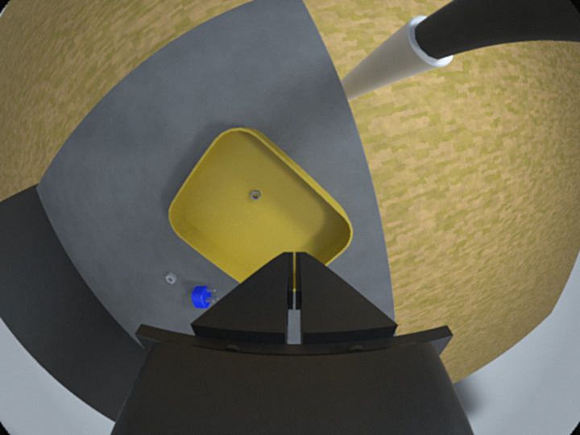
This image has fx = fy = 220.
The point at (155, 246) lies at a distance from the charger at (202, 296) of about 136 millimeters.
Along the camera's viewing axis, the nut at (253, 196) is 325 millimeters out.
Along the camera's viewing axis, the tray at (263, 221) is 348 millimeters out.
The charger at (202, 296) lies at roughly 377 millimeters from the camera.
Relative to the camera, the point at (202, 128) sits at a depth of 292 millimeters.
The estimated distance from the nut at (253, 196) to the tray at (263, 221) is 45 millimeters.
